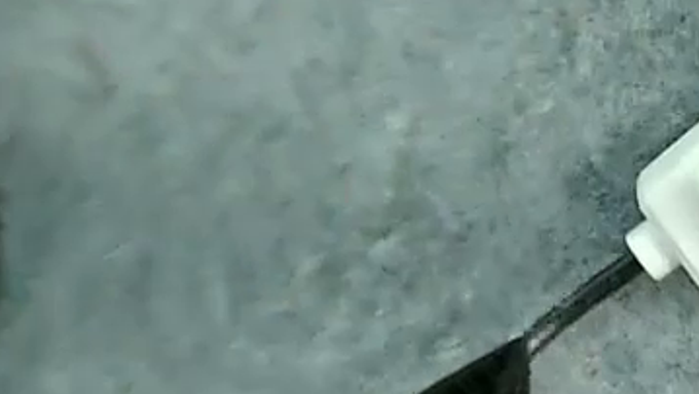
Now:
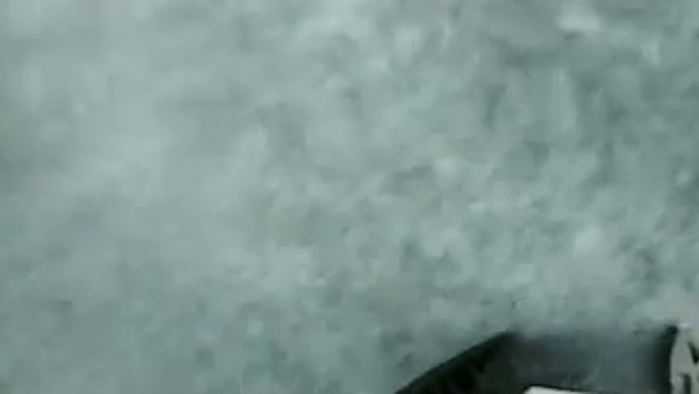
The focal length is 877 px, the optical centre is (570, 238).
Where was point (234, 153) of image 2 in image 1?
out of view
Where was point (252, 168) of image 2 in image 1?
out of view
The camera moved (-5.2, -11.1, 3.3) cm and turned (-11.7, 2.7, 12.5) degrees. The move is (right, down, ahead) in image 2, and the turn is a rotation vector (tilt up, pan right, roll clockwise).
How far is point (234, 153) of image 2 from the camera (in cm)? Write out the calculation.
Match in image 1: out of view, so can't triangulate
Depth by eye ≈ 10.6 cm
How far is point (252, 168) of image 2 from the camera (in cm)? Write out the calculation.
Match in image 1: out of view, so can't triangulate
Depth by eye ≈ 10.7 cm
